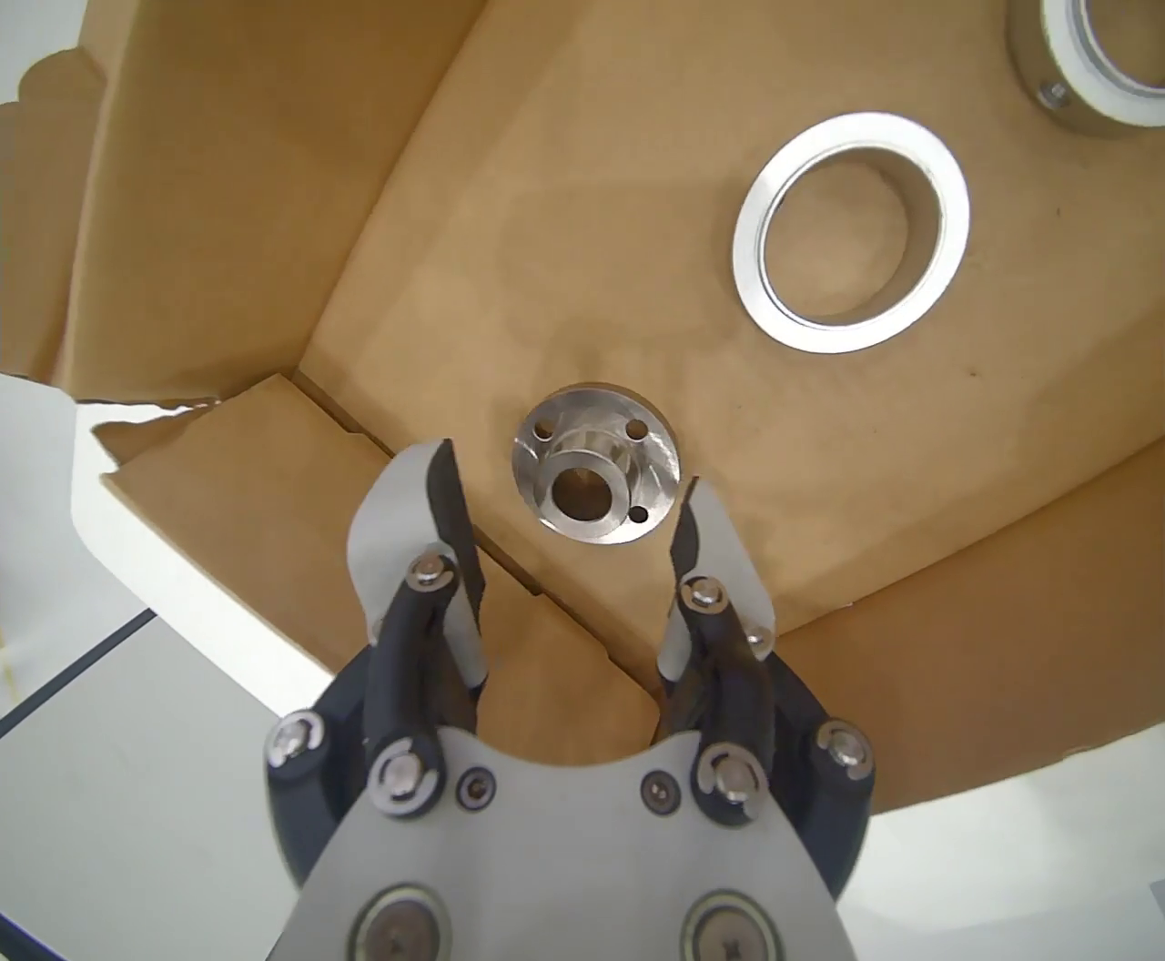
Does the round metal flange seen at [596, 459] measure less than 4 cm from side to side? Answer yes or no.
No.
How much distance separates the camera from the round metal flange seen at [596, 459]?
~12.4 cm.
